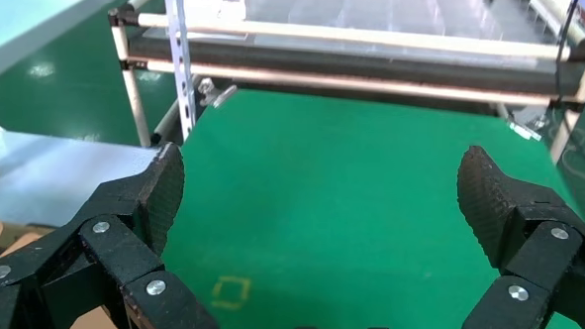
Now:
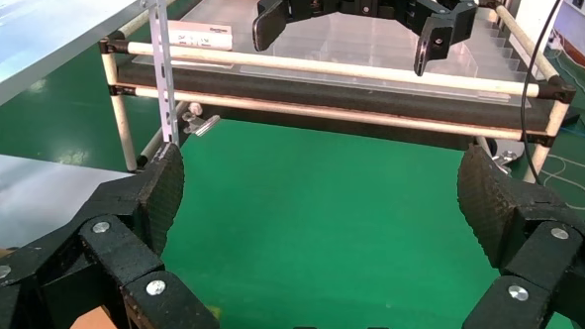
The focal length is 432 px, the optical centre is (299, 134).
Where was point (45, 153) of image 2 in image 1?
[57, 132]
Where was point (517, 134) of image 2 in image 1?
[545, 100]
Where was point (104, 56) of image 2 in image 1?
[114, 30]
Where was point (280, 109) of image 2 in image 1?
[297, 80]
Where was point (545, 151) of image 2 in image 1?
[576, 116]
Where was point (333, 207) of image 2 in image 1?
[359, 176]
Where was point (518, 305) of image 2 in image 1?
on the gripper
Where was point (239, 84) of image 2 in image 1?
[253, 55]
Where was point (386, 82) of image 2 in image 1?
[407, 49]
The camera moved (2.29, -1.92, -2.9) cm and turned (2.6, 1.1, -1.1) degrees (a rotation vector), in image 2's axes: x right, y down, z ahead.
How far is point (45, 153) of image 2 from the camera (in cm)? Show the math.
In image 1: (57, 132)
Lens distortion: small
Without the rotation = (57, 132) rotated by (-2.6, -1.1, 1.1) degrees = (46, 147)
Disparity in y = 147 - 153 = -6 px, too small to triangulate
Depth by eye ≈ 201.6 cm
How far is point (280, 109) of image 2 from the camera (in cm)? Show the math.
In image 1: (297, 80)
Lens distortion: small
Without the rotation = (297, 80) rotated by (-2.6, -1.1, 1.1) degrees = (290, 100)
Disparity in x = 290 - 280 = 10 px
Pixels from centre = 290 - 299 = -9 px
Depth = (focal length * move right - pixels from centre * move ahead) / disparity = (432 * 2.29 - (-9) * (-2.9)) / 10 = (989.28 - 26.1) / 10 = 963.18 / 10 = 96.3 cm
